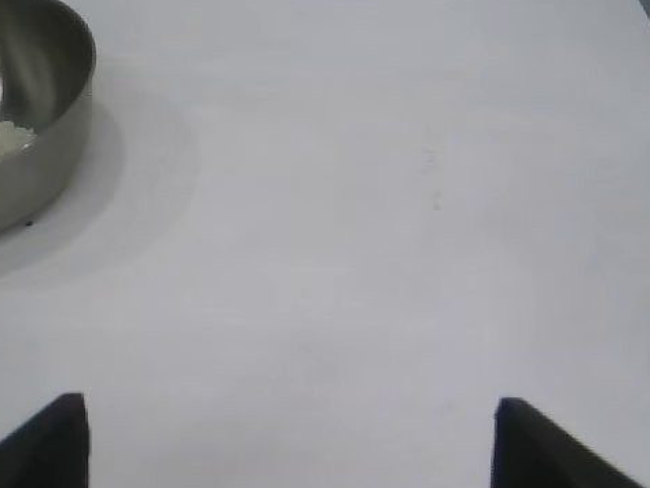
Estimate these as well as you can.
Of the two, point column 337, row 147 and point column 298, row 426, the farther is point column 337, row 147.
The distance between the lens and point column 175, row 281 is 40.6 cm.
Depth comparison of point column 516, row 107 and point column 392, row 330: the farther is point column 516, row 107.
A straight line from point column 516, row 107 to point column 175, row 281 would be 27.9 cm long.
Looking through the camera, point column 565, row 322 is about 39.5 cm away.
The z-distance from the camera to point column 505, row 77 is 54.4 cm.
